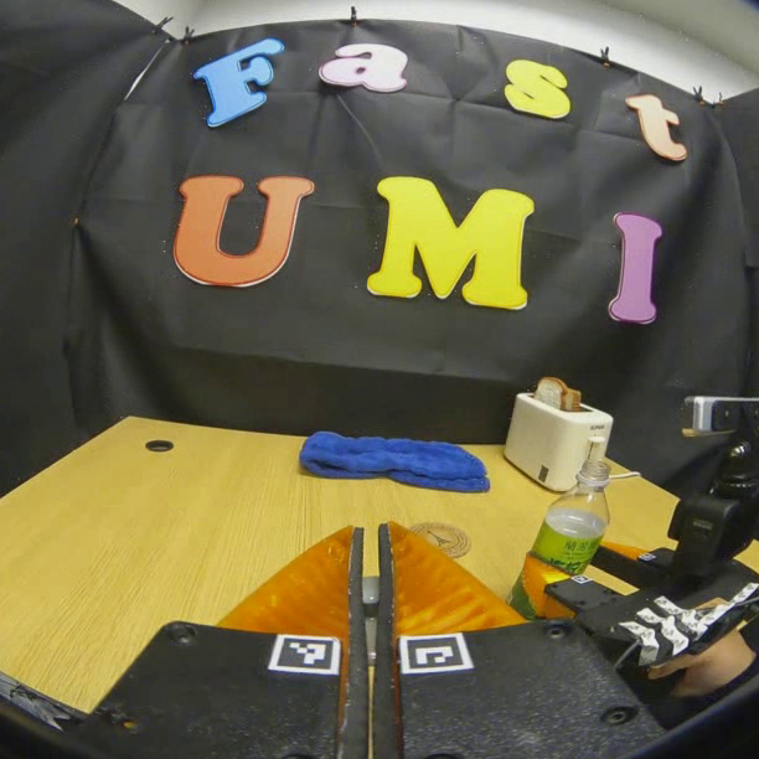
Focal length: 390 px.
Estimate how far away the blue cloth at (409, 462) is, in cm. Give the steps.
Actual size ≈ 31.5 cm
Opposite edges: (301, 451), (487, 471)
Apparent size = √((487 - 301)² + (471 - 451)²) = 187 px
Depth = focal length × actual size / apparent size = 390 × 31.5 / 187 = 65.7 cm
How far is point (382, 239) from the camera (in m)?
0.77
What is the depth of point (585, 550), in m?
0.25
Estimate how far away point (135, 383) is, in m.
0.77
